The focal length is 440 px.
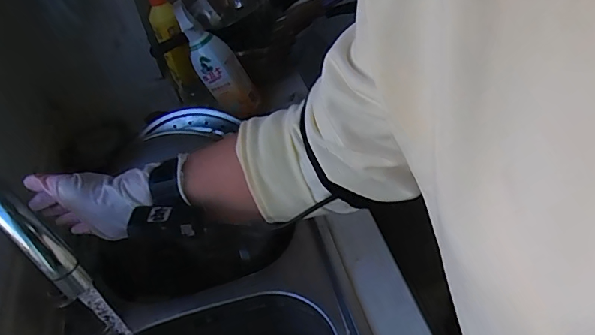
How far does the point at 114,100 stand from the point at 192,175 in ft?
1.439

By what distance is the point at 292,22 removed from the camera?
86.1cm

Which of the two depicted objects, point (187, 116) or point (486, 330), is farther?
point (187, 116)

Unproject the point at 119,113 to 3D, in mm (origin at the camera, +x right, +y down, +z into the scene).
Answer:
(-335, -102, 818)

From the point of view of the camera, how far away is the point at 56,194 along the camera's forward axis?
50.1cm

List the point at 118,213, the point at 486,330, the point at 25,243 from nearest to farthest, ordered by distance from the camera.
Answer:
the point at 486,330 → the point at 25,243 → the point at 118,213

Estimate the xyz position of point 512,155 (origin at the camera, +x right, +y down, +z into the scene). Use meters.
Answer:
(0.109, -0.006, 0.223)

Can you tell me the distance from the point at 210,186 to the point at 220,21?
0.636 metres

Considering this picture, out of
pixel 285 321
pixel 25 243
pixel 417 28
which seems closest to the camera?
pixel 417 28

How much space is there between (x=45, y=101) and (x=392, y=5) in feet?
2.168

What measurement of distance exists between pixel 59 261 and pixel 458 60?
0.304 metres

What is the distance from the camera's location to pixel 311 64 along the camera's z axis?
0.908 meters

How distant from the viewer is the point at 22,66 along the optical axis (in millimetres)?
682

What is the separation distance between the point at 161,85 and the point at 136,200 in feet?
1.525

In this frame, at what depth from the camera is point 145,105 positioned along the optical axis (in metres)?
0.856

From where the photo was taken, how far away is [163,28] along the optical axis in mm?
785

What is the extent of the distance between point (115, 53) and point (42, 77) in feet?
0.474

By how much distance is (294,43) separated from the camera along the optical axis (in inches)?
34.08

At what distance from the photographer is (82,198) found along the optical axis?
19.03 inches

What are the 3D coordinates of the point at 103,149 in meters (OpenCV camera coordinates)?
(-0.352, -0.034, 0.790)

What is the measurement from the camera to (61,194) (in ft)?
1.619

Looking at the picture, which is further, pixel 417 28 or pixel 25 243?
pixel 25 243

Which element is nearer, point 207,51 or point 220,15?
point 207,51
